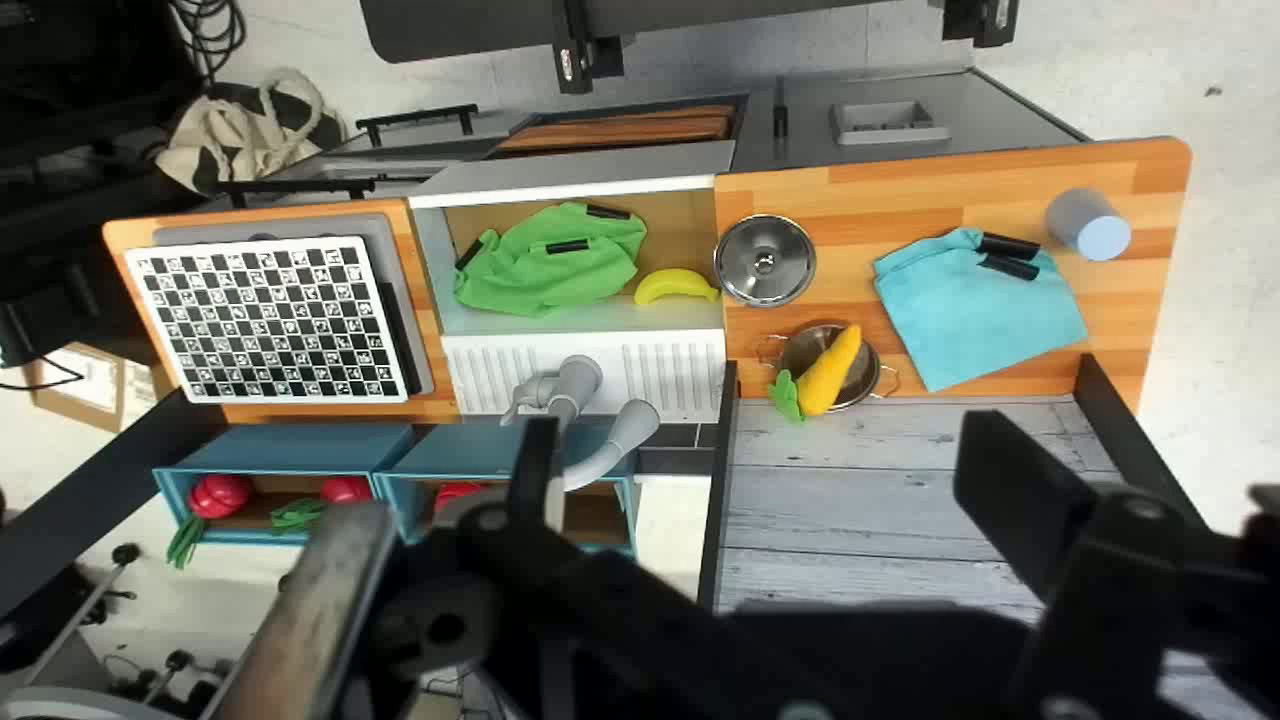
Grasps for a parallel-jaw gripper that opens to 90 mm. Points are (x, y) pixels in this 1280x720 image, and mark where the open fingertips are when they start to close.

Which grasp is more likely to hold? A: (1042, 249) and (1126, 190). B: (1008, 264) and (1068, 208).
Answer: A

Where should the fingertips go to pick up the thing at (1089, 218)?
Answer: [[1054, 251], [1118, 194]]

